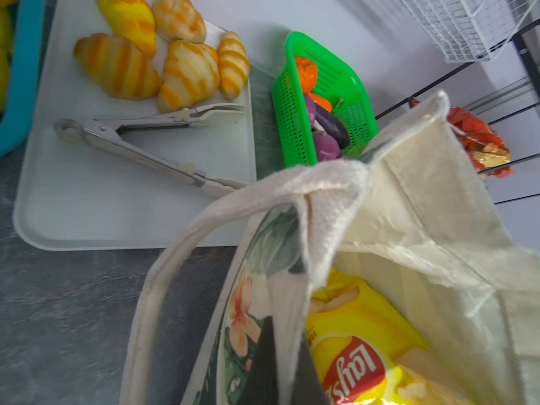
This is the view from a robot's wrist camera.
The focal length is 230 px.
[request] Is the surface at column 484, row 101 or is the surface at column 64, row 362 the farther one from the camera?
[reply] The surface at column 484, row 101.
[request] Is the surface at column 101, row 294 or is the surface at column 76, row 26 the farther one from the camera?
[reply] The surface at column 76, row 26.
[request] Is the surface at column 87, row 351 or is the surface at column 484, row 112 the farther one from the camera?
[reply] The surface at column 484, row 112.
